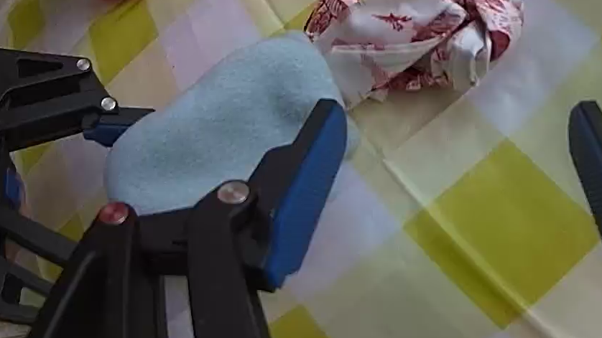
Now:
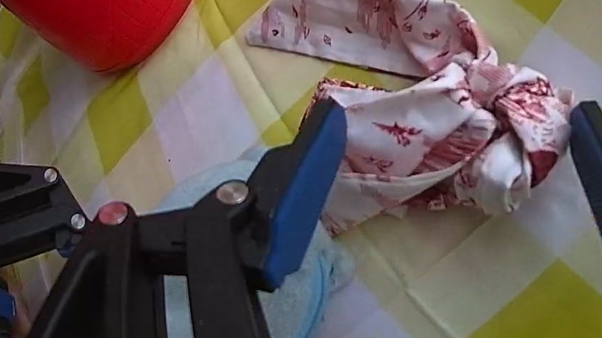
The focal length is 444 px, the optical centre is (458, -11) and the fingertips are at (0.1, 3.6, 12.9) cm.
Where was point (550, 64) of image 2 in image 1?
out of view
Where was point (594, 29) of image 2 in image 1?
out of view
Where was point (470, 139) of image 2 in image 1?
[446, 25]
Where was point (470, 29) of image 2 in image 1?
out of view
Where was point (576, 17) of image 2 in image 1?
out of view
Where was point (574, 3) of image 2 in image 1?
out of view
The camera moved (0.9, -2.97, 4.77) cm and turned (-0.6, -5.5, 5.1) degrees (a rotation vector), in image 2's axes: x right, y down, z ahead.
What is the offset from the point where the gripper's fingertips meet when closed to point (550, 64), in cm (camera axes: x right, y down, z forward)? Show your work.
Same point in image 1: out of view, so can't triangulate
Estimated depth ≈ 14.4 cm
Right of the camera = (x - centre x) * depth / focal length = (550 - 458) * 14.4 / 444 = 3.0 cm
Down from the camera = (y - centre y) * depth / focal length = (64 - (-11)) * 14.4 / 444 = 2.4 cm
Offset = (right, down, depth) - fingertips = (3.0, 2.4, 14.4) - (0.1, 3.6, 12.9) = (2.9, -1.2, 1.5) cm
Between the fingers? no
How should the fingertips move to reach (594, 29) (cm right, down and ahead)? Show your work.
Same point in image 1: out of view, so can't triangulate
Estimated depth ≈ 14.0 cm
Right of the camera = (x - centre x) * depth / focal length = (594 - 458) * 14.0 / 444 = 4.3 cm
Down from the camera = (y - centre y) * depth / focal length = (29 - (-11)) * 14.0 / 444 = 1.3 cm
Offset = (right, down, depth) - fingertips = (4.3, 1.3, 14.0) - (0.1, 3.6, 12.9) = (4.2, -2.3, 1.1) cm
Between the fingers? no
